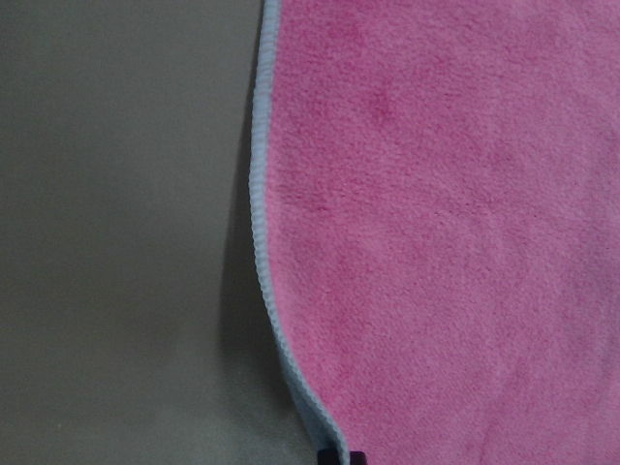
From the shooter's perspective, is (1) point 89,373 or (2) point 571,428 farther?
(2) point 571,428

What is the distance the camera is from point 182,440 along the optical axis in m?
0.17

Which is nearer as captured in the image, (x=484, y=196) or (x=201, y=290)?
(x=201, y=290)

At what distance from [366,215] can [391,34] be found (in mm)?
74

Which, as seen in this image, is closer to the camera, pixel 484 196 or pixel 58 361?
pixel 58 361

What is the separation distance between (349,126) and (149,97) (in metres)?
0.07

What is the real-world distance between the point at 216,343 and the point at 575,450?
191 millimetres

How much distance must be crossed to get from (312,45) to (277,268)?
0.09 meters

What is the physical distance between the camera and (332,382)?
0.18m

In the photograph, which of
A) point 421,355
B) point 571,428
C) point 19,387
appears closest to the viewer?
point 19,387

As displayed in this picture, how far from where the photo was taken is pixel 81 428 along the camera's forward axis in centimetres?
15.5

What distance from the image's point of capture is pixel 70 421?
153 millimetres

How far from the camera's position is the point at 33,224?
14.7 cm

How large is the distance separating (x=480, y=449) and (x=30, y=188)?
0.697 ft

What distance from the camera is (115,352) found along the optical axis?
157 millimetres

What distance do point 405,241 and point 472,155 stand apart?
0.05 meters

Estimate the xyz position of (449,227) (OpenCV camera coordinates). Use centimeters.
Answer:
(6.0, -0.3, 19.4)

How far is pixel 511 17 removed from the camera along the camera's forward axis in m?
0.20

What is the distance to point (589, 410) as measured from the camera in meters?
0.23

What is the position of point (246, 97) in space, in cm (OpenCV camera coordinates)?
(-2.4, -5.1, 16.7)

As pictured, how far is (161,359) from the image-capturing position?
0.532 feet

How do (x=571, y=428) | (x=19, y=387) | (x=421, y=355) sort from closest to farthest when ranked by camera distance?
(x=19, y=387), (x=421, y=355), (x=571, y=428)

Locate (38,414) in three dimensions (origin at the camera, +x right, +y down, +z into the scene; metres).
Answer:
(-0.091, 0.060, 0.150)
